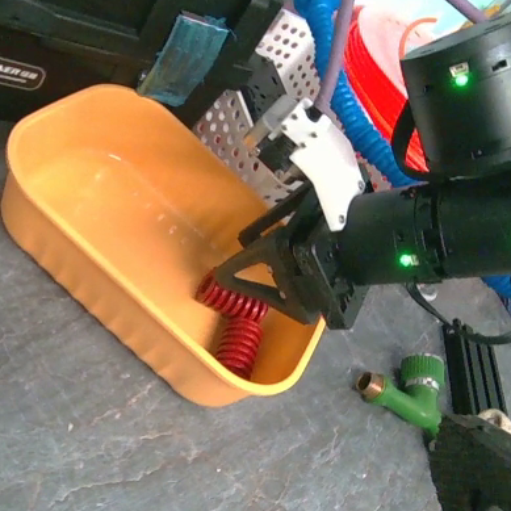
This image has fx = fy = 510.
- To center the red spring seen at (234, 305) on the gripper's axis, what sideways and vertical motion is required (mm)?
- 29 mm right, 115 mm down.
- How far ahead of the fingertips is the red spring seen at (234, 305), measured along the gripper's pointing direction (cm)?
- ~28.7 cm.
